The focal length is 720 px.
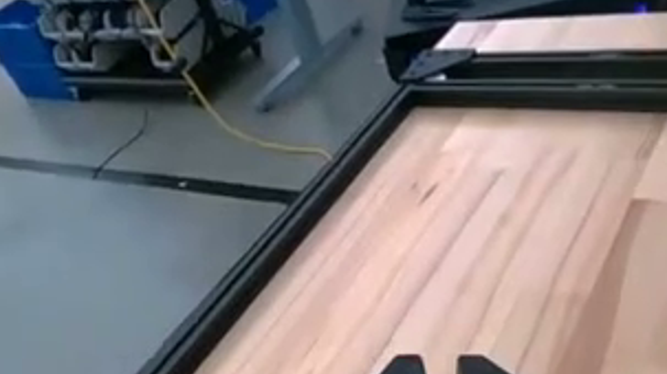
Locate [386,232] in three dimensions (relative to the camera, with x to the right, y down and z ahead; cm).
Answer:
(4.4, 3.8, 58.4)

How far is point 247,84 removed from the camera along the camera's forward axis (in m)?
3.31

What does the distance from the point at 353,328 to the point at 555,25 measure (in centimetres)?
44.2

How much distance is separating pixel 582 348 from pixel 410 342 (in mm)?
113

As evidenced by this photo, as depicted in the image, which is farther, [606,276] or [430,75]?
[430,75]

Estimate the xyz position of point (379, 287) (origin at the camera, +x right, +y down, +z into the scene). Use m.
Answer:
(0.035, 0.076, 0.532)

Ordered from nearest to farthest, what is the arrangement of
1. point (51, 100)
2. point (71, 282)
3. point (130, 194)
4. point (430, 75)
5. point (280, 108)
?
point (430, 75), point (71, 282), point (130, 194), point (280, 108), point (51, 100)

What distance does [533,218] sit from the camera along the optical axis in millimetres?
537

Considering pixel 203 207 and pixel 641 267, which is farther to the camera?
pixel 203 207

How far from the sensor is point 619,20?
733mm

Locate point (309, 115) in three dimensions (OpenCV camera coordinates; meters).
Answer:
(-0.090, -0.276, 2.881)

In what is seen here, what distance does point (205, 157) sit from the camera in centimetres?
283.3

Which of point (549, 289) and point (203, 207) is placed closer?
point (549, 289)

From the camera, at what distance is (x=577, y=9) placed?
1236 millimetres

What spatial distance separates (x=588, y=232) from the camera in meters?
0.51

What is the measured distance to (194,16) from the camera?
10.755 feet

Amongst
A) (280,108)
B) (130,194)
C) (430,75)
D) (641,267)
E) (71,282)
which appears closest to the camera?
(641,267)

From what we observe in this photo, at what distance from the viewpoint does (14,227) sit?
282.2 centimetres

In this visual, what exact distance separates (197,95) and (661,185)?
111.71 inches

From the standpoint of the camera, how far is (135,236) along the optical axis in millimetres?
2484

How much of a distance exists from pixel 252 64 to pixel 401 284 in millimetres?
3065

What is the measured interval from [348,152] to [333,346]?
0.771ft

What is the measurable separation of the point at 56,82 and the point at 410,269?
3652 mm
